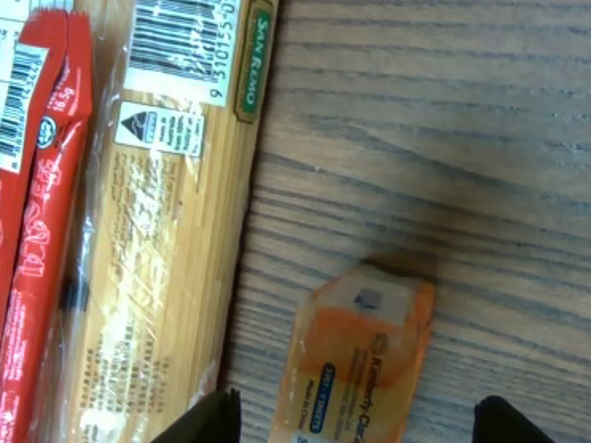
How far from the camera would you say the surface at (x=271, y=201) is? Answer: The surface at (x=271, y=201) sits 0.160 meters from the camera.
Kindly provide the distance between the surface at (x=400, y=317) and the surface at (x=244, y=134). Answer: distance from the surface at (x=400, y=317) to the surface at (x=244, y=134) is roughly 0.071 meters
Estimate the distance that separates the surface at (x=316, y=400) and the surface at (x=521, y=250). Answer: A straight line from the surface at (x=316, y=400) to the surface at (x=521, y=250) would be 0.074 meters long.
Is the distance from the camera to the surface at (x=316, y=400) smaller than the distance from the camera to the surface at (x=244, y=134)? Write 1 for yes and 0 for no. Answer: 1
